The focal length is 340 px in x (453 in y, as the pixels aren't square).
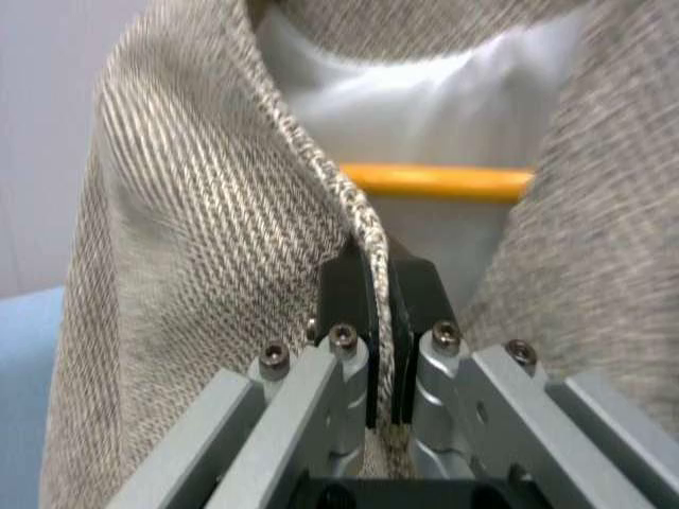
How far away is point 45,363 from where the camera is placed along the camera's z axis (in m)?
0.422

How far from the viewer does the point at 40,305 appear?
453 mm

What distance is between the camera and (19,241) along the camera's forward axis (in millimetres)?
470

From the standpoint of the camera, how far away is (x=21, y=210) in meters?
0.467

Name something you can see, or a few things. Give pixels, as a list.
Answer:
- orange hanger bar (435, 182)

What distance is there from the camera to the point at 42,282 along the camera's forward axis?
49.6 cm

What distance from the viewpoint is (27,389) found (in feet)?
1.345

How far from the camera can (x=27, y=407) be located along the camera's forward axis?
409mm

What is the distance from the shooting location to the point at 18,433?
1.331 feet
